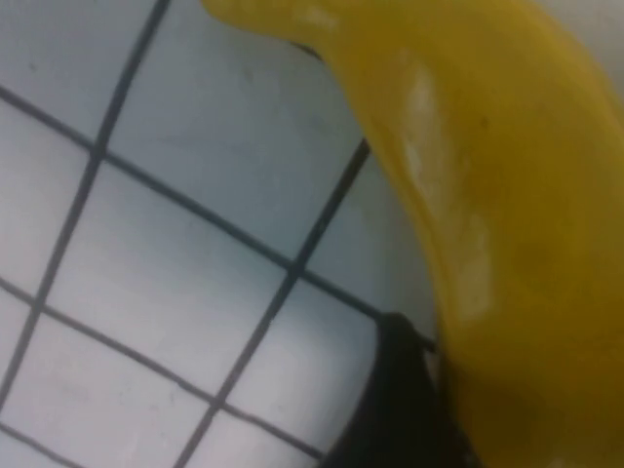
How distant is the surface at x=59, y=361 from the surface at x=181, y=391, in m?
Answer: Roughly 0.035 meters
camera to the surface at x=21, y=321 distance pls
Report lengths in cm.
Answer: Roughly 16.2 centimeters
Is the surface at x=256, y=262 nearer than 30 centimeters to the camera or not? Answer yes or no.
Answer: Yes
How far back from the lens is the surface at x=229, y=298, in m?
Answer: Roughly 0.149 meters
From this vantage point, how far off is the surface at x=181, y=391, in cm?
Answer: Roughly 16.0 centimeters
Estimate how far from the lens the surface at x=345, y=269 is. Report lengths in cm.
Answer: Roughly 14.2 centimeters
